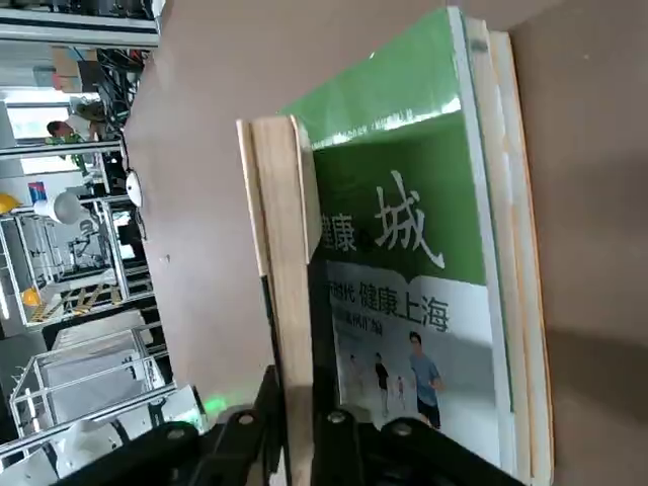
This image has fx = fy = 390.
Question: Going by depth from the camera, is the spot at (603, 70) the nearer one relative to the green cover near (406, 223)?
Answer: yes

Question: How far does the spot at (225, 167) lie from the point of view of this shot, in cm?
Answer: 57.3 cm

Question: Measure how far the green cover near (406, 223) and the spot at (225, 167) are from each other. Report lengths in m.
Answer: 0.429 m

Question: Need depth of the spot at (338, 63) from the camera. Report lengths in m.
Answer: 0.293 m

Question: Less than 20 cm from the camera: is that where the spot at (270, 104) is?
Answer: no

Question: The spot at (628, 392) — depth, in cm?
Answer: 16.5 cm

